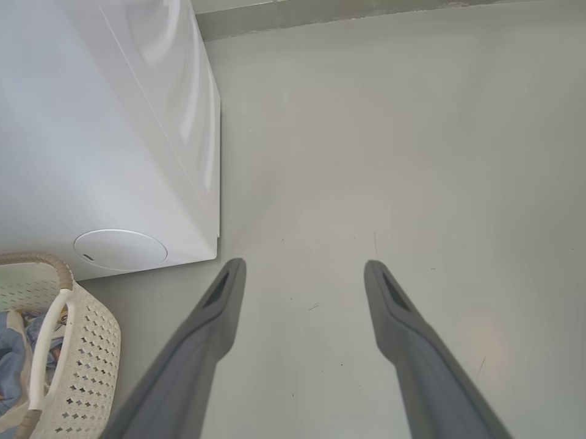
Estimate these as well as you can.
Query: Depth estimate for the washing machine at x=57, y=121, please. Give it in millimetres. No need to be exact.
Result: 222 mm.
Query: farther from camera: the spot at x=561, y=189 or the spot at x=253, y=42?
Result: The spot at x=253, y=42.
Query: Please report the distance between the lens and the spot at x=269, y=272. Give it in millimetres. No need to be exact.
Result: 426 mm.
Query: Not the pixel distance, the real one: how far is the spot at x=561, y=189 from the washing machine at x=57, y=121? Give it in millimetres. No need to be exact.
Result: 640 mm.
